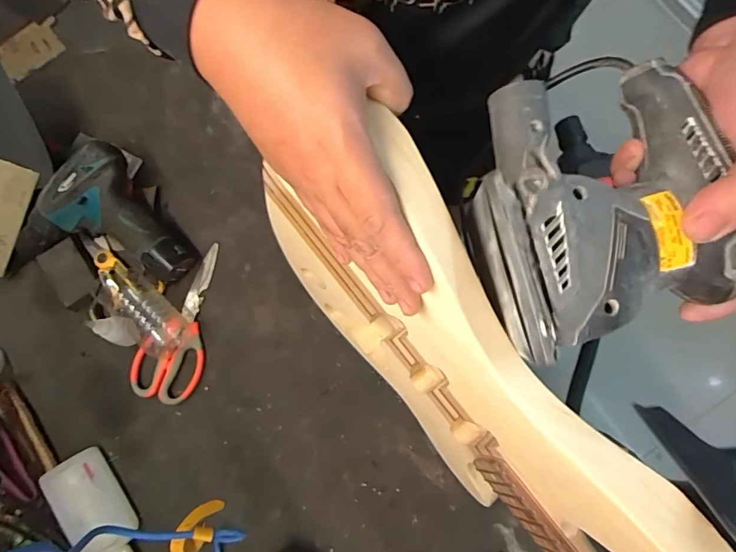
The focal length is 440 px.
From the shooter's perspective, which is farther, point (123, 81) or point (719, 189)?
point (123, 81)

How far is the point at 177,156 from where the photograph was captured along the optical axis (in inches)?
24.73

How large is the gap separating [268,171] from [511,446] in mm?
306

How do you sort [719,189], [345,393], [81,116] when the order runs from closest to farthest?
[719,189], [345,393], [81,116]

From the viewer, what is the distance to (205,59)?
0.256m

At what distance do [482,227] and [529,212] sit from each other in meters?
0.045

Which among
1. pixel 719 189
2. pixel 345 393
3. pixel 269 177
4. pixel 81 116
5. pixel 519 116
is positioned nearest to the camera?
pixel 719 189

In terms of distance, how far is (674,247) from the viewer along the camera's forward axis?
0.248 m

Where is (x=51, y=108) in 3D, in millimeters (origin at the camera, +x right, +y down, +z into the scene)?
(-451, -237, 655)

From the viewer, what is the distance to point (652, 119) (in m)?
0.275

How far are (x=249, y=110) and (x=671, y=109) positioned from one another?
247 millimetres

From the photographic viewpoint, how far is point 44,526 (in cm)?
46.9

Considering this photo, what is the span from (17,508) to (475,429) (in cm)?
48.4

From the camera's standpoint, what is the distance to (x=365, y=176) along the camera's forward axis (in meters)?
0.238

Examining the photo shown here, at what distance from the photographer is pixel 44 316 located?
57.4 centimetres

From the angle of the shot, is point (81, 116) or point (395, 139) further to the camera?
point (81, 116)

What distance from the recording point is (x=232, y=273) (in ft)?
1.888

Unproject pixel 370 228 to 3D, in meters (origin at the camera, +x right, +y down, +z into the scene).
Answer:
(0.002, -0.026, 0.248)

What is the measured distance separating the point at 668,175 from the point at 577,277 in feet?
0.302

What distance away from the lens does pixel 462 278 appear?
26.2 centimetres

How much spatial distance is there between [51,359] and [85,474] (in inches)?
5.93

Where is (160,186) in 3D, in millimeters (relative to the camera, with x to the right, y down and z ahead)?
(-280, -120, 612)

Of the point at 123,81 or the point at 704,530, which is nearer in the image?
the point at 704,530
